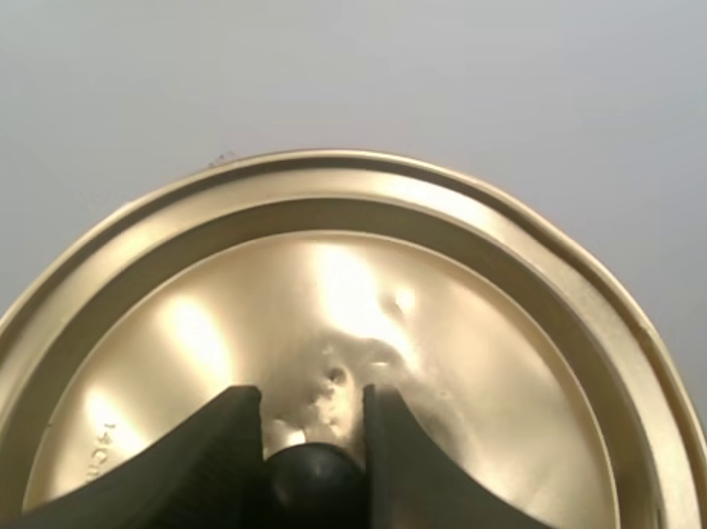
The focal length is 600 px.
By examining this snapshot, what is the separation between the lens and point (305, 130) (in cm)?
36.2

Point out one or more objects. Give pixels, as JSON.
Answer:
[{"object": "round golden metal lid", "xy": [504, 358]}]

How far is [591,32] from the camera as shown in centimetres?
38.9

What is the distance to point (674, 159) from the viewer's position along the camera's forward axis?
16.17 inches

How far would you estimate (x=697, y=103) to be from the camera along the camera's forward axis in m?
0.41

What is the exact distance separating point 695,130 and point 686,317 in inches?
5.29

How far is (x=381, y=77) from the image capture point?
368 millimetres

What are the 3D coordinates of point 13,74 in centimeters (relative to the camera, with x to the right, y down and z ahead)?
(-18.8, -10.6, 33.4)

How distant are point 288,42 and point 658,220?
281 mm

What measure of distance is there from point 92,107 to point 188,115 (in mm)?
53

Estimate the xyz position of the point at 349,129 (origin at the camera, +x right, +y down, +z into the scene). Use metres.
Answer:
(-0.002, -0.083, 0.368)

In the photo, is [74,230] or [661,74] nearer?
[74,230]

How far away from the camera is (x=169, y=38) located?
1.133 feet

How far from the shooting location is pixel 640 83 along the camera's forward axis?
0.40 metres

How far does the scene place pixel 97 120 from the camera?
1.127 feet

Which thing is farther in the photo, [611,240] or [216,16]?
[611,240]

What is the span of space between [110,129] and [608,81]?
31.9 centimetres
